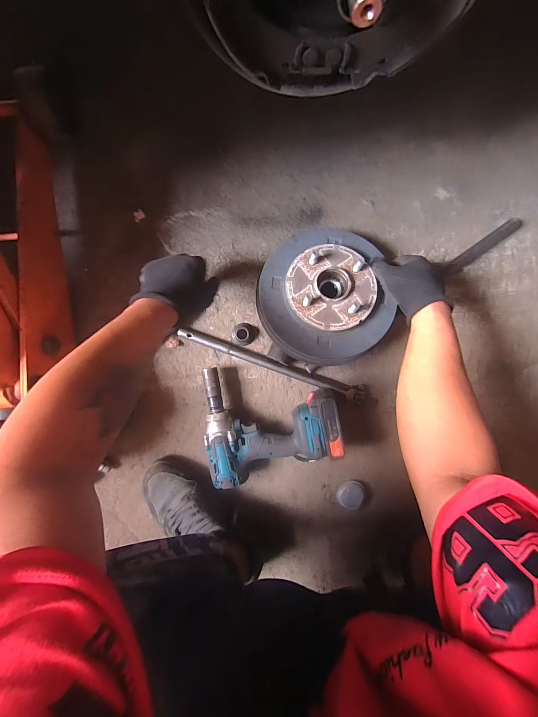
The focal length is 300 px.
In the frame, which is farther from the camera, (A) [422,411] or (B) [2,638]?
(A) [422,411]

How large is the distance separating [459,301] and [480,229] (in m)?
0.135

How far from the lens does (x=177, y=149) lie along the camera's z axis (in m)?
0.551

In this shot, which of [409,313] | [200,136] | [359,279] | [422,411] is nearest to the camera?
[422,411]

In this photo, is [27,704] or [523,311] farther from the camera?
[523,311]

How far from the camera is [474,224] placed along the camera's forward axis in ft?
1.858

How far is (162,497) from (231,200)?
1.796ft

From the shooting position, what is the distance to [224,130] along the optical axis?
55.0 centimetres

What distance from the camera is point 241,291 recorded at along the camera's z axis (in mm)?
567

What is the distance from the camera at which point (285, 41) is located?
0.251m

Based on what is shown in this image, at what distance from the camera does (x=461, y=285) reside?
569mm

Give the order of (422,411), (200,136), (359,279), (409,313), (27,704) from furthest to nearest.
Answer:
(200,136) > (359,279) > (409,313) > (422,411) > (27,704)

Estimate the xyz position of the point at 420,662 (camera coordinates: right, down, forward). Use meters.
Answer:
(0.097, 0.194, 0.195)

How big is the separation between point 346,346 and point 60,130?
605mm

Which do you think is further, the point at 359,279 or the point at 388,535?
the point at 388,535

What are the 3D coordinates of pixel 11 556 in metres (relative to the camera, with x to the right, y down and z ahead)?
(-0.123, 0.095, 0.146)

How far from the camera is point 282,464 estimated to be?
581mm

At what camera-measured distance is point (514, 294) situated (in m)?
0.573

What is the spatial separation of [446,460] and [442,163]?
21.78 inches

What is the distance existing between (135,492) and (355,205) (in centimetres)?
67.6

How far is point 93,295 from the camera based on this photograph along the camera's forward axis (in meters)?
0.552

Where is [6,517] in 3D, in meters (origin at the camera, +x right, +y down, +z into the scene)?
(-0.147, 0.089, 0.171)

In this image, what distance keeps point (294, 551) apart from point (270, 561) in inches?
2.06
